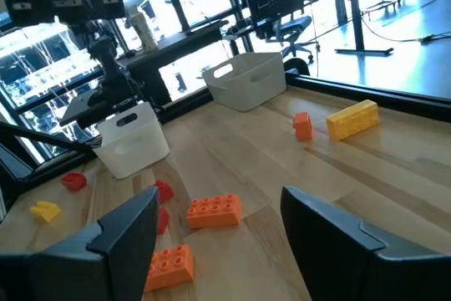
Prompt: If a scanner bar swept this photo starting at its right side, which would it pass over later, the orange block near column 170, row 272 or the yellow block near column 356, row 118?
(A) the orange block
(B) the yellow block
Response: A

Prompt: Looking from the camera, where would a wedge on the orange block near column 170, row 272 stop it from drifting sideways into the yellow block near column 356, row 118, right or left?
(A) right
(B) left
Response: A

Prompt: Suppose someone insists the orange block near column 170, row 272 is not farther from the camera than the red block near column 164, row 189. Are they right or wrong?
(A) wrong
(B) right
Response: B

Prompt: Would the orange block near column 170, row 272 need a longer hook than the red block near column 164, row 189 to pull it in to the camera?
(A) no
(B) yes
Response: A

